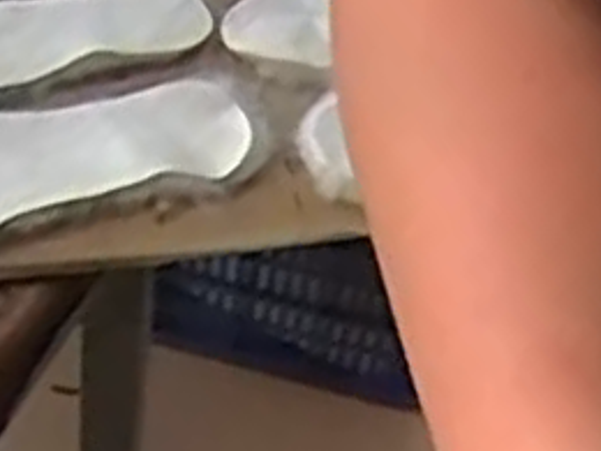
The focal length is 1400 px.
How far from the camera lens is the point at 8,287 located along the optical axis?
0.64 m

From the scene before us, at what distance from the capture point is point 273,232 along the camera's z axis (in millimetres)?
675

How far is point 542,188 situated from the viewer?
0.993 feet

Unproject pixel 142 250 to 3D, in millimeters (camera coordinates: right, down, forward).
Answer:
(-76, 12, 663)

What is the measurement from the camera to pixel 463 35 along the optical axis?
0.34 m

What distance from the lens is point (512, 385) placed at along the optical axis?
277mm

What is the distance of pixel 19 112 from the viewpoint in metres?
0.69

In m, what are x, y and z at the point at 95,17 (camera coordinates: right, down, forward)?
(-0.113, -0.114, 0.764)

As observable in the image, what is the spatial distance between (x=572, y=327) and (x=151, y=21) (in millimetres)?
524

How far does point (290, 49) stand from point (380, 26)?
0.40 meters

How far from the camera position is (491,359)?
0.28 metres

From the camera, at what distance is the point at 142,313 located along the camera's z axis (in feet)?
2.81

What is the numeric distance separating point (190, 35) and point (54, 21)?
2.94 inches

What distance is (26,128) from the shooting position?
2.223ft

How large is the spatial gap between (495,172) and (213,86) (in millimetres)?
419

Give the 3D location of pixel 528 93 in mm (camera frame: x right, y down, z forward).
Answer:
(51, -30, 320)

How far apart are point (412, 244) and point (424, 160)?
2.4cm
